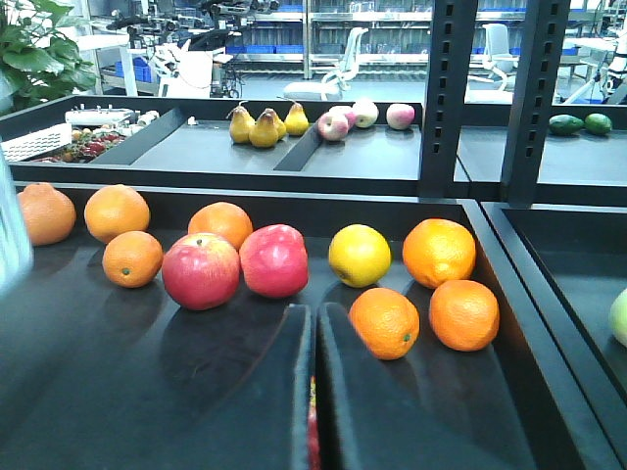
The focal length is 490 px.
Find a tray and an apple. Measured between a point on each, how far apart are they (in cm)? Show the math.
Tray: at (564, 249), depth ≈ 74.8 cm
Apple: at (201, 263), depth ≈ 56.9 cm
Gap across the image ≈ 51.4 cm
Depth gap = 74.8 - 56.9 = 17.9 cm
Distance = √(gap across the image² + depth gap²) = √(51.4² + 17.9²) = 54.4 cm
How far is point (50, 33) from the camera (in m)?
2.266
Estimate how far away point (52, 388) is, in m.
0.483
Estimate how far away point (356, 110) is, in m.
1.412
